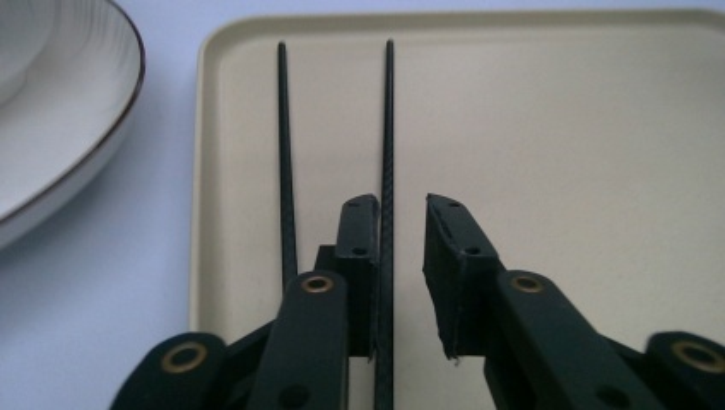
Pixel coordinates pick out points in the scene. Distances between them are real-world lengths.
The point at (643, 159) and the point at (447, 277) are 16.7 cm apart.
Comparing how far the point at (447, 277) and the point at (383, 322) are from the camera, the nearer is the point at (447, 277).
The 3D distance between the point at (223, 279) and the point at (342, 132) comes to 8.6 cm.
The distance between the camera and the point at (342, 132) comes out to 17.4 cm.
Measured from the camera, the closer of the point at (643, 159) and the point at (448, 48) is the point at (643, 159).
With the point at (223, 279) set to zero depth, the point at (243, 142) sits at 3.9 cm.
